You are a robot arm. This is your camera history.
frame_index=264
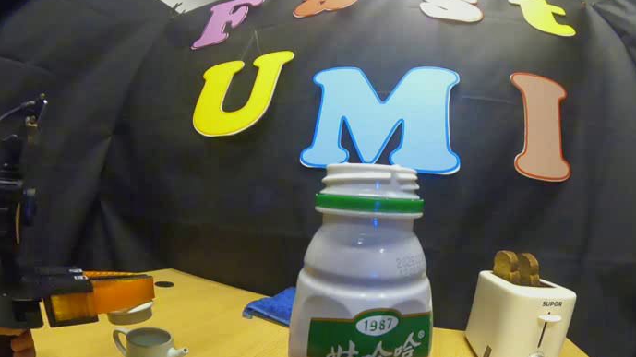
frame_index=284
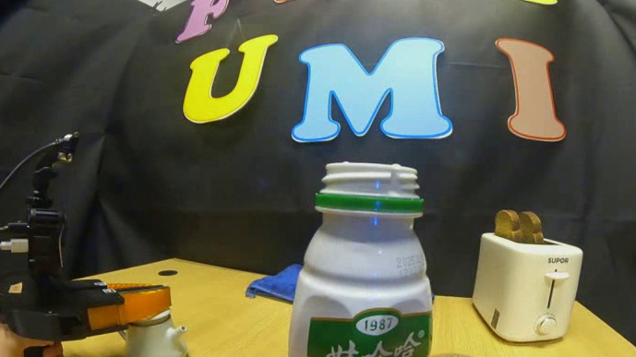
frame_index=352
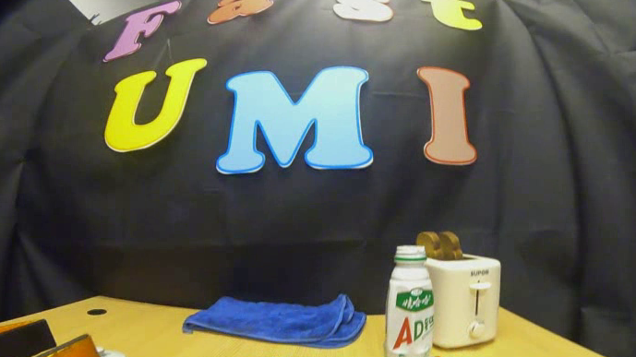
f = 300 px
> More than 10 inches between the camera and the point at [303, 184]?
yes
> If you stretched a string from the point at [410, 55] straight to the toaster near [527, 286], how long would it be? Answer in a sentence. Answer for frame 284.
Going straight from the point at [410, 55] to the toaster near [527, 286] covers 21.5 inches.
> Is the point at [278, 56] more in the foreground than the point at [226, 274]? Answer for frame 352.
no
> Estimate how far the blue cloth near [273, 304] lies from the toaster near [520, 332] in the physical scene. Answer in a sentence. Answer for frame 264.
From the toaster near [520, 332] to the blue cloth near [273, 304] it is 17.1 inches.
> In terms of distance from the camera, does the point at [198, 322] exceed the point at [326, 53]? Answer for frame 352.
no
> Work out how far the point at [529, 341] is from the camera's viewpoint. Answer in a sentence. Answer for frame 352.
From where the picture was taken, the point at [529, 341] is about 12.5 inches away.
